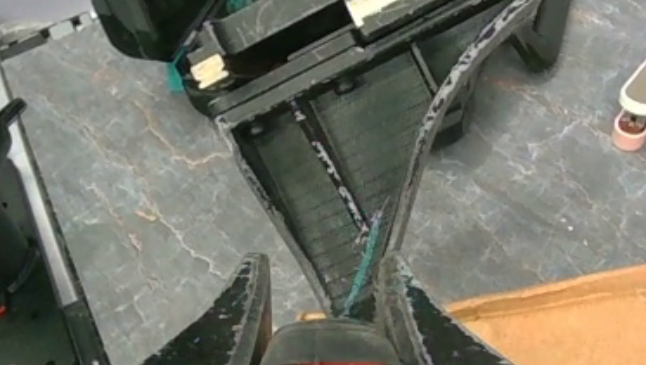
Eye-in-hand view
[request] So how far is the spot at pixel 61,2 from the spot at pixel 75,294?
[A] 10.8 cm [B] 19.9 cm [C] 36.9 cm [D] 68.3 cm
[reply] C
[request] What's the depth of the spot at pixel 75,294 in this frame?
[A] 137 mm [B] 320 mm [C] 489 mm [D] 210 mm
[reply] C
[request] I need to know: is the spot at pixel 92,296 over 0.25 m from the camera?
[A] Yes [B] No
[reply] A
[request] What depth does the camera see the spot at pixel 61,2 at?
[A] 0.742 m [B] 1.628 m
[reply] A
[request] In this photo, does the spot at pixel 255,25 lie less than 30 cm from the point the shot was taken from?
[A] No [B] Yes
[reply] B
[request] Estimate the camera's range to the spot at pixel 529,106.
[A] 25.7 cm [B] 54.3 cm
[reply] B
